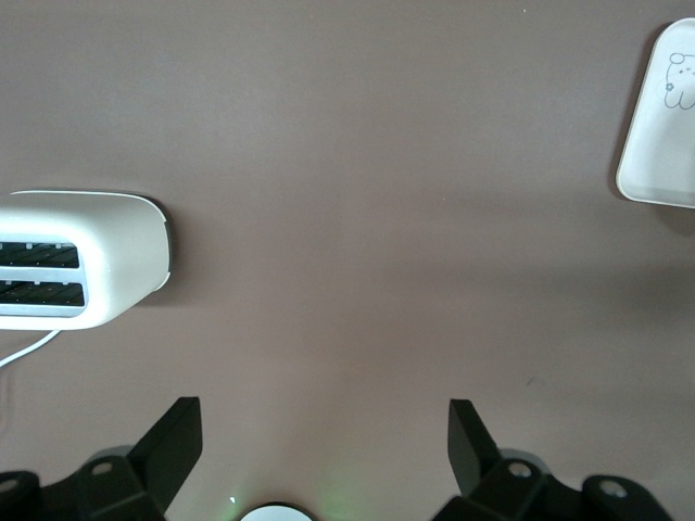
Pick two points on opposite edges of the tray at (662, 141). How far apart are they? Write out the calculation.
Real span ≈ 20.2 cm
Opposite edges: (655, 41), (655, 203)
Apparent span = 203 − 41 = 162 px
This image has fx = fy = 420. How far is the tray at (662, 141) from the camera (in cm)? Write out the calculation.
Distance = focal length × real span ÷ apparent span = 420 × 20.2 ÷ 162 = 52.4 cm
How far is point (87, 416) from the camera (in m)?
0.645
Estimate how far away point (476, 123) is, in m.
0.544
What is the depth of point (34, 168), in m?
0.551
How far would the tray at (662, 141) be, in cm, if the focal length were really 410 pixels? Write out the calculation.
Distance = focal length × real span ÷ apparent span = 410 × 20.2 ÷ 162 = 51.1 cm
